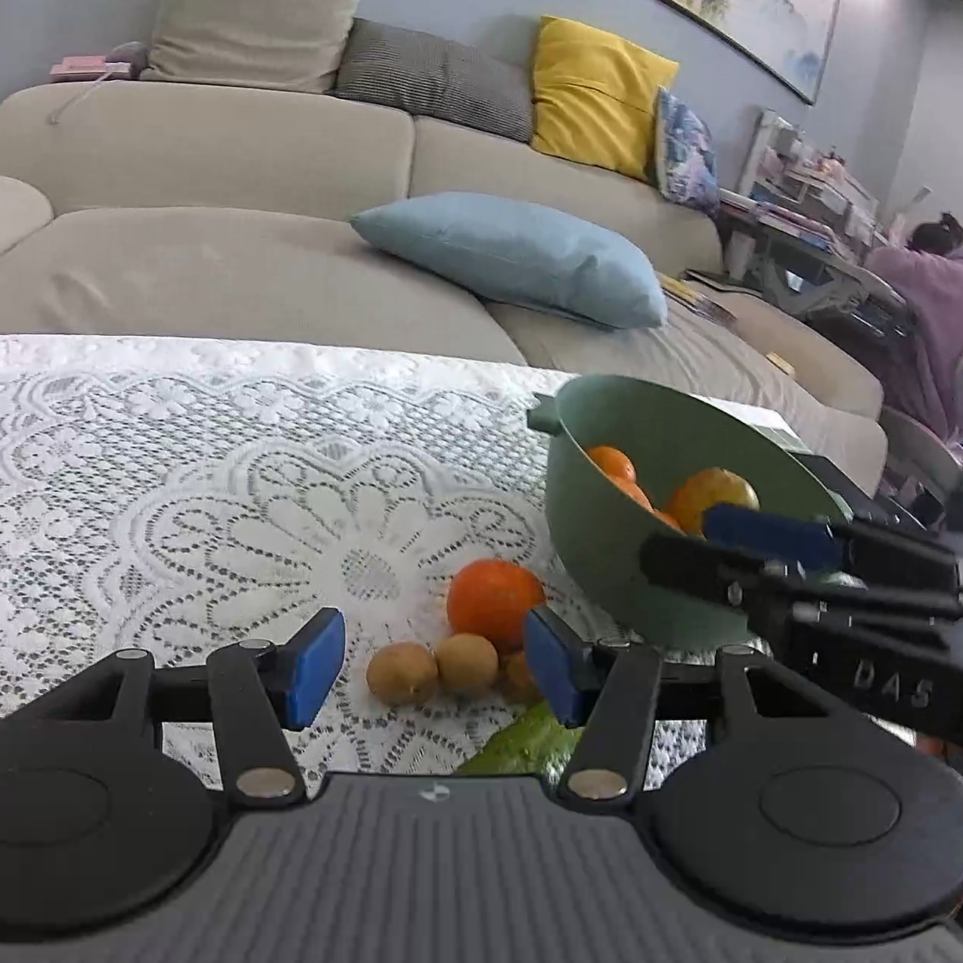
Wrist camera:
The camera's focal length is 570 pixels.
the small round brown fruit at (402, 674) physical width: 0.03 metres
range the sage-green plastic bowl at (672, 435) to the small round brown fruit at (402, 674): 0.27 metres
